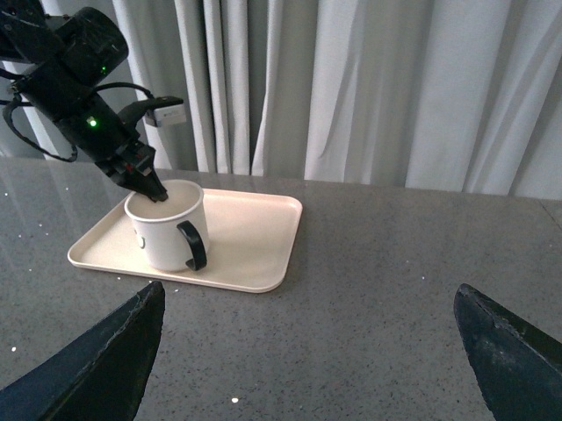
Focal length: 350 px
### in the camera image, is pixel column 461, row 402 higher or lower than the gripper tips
Pixel column 461, row 402 is lower in the camera image.

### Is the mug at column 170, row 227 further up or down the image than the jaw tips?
The mug at column 170, row 227 is further up in the image.

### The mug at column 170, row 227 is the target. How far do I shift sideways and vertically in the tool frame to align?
Shift 13.5 cm left and 14.2 cm down.

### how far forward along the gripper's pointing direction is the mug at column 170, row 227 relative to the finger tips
I'd say 26.1 cm.

